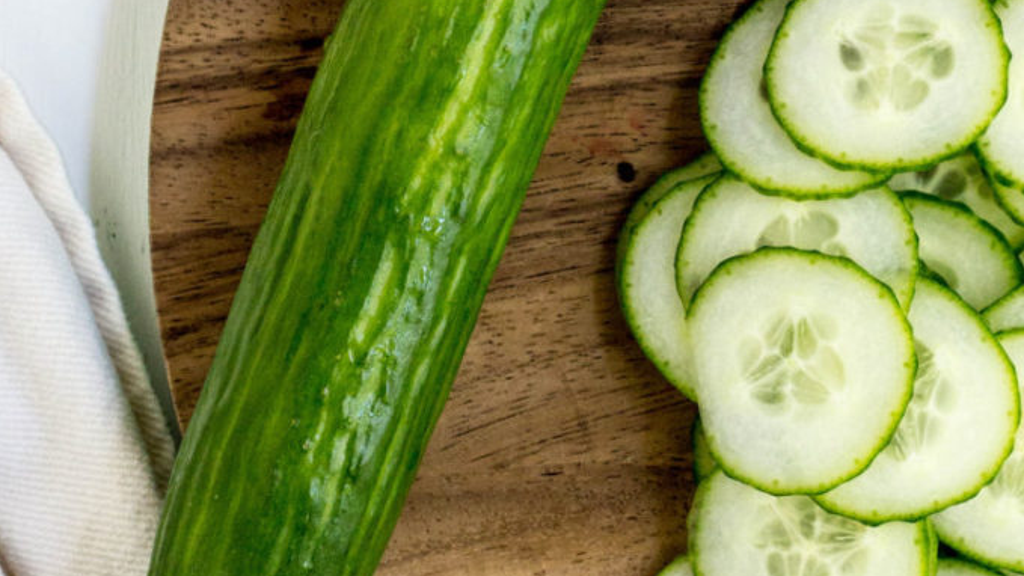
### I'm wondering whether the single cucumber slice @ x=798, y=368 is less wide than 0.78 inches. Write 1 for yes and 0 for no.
0

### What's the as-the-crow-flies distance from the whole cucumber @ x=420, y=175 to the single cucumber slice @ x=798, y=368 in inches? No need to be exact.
3 inches.

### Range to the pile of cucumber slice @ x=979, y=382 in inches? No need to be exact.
22 inches.

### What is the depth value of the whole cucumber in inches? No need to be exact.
21 inches.

